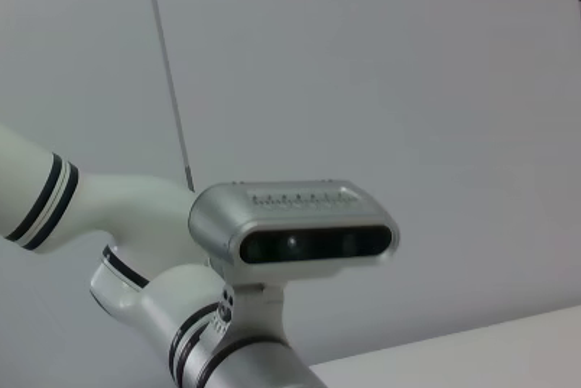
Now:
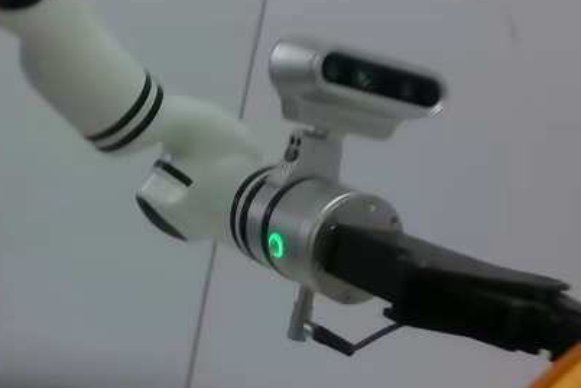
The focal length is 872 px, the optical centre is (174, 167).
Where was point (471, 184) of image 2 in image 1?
[411, 61]
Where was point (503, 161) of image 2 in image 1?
[432, 27]
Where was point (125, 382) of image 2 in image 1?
[165, 372]
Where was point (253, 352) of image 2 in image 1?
hidden
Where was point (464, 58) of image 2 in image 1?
out of view
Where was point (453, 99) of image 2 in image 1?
out of view
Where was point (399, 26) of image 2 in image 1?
out of view
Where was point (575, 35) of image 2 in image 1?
out of view
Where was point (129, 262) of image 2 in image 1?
hidden
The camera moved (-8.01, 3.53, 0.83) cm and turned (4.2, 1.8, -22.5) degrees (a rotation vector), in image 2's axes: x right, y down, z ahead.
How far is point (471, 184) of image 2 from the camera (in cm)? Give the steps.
Same point in image 1: (411, 61)
Lens distortion: small
Without the rotation = (411, 61) rotated by (-4.2, -1.8, 22.5) degrees = (392, 217)
Shift in x = 392 - 471 = -79 px
Pixels from centre = 392 - 174 = 218 px
Depth = (focal length * move right - pixels from centre * move ahead) / shift = (872 * (-8.01) - 218 * 0.83) / (-79) = (-6984.72 - 180.94) / (-79) = -7165.66 / (-79) = 90.7 cm
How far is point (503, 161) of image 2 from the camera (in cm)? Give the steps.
Same point in image 1: (432, 27)
Lens distortion: small
Without the rotation = (432, 27) rotated by (-4.2, -1.8, 22.5) degrees = (423, 193)
Shift in x = 423 - 503 = -80 px
Pixels from centre = 423 - 174 = 249 px
Depth = (focal length * move right - pixels from centre * move ahead) / shift = (872 * (-8.01) - 249 * 0.83) / (-80) = (-6984.72 - 206.67) / (-80) = -7191.39 / (-80) = 89.9 cm
